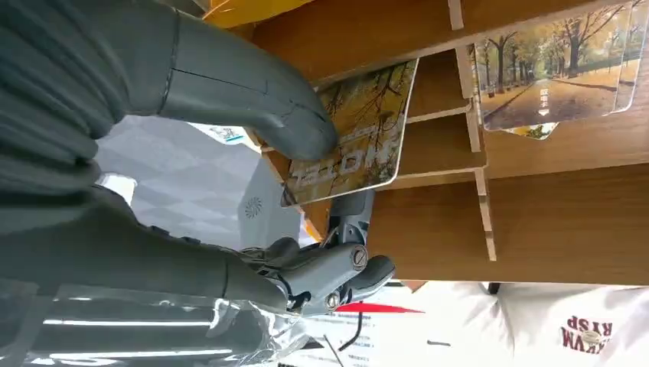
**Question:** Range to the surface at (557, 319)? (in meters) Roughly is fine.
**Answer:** approximately 0.64 meters

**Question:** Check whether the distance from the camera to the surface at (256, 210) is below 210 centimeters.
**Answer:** yes

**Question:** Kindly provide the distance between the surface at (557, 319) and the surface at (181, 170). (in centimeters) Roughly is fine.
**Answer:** approximately 242 centimeters

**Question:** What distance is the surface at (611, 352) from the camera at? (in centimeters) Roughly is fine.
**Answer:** approximately 62 centimeters

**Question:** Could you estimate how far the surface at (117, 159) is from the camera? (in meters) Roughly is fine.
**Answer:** approximately 2.40 meters

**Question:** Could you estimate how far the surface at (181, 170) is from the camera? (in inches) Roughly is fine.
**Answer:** approximately 98 inches

